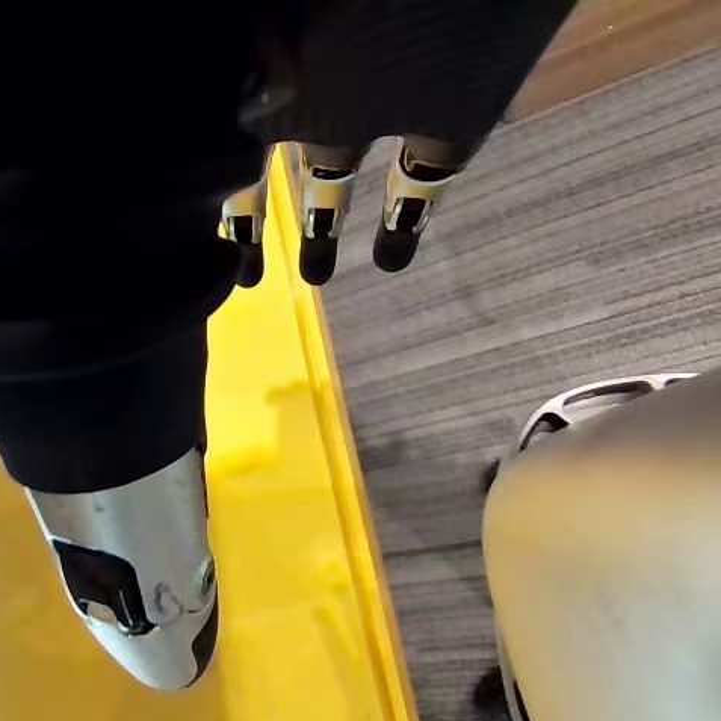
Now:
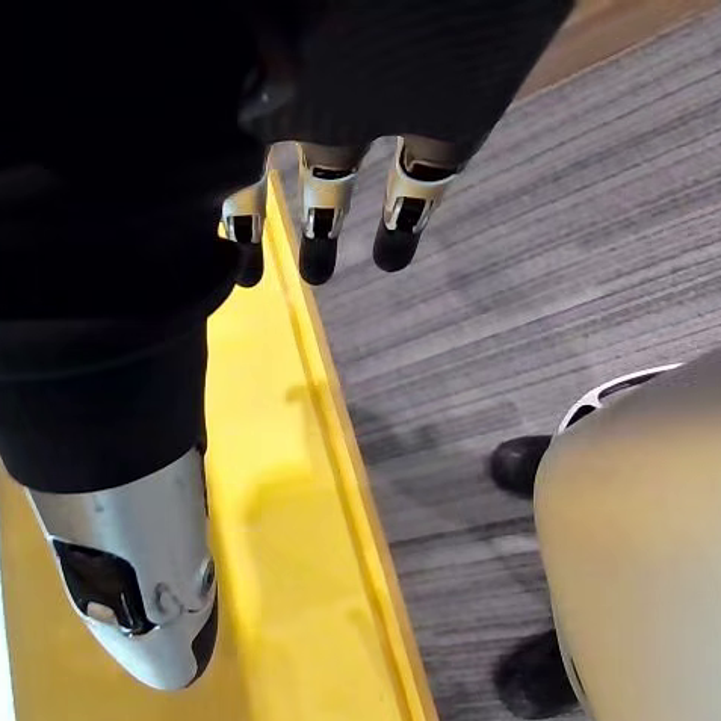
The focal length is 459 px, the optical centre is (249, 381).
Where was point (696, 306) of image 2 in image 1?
[701, 333]
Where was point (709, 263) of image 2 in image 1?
[717, 291]
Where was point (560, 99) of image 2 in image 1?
[578, 114]
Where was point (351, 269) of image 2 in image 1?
[352, 271]
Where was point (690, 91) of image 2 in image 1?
[708, 117]
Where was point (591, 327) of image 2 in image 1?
[596, 346]
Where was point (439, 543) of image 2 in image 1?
[427, 557]
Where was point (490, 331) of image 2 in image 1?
[493, 344]
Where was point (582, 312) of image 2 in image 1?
[588, 331]
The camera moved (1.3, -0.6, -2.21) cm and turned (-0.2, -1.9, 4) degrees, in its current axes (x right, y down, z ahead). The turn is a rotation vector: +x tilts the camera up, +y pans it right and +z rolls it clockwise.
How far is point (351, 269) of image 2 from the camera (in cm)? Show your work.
Same point in image 1: (352, 271)
Lens distortion: small
Corrected for the turn = (352, 271) rotated by (0.2, 1.9, -4) degrees = (360, 261)
Disparity in x = 360 − 351 = 9 px, too small to triangulate
Depth by eye ≈ 66.8 cm
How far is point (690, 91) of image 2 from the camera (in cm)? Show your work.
Same point in image 1: (708, 117)
Lens distortion: too large to triangulate
Depth by eye ≈ 52.5 cm
